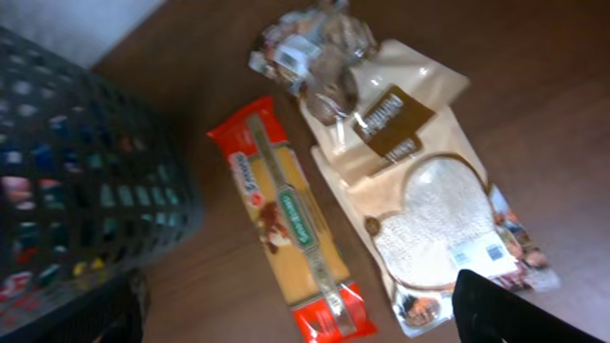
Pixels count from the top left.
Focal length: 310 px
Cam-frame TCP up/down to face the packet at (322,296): down
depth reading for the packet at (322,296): 34.7 centimetres
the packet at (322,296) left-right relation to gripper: right
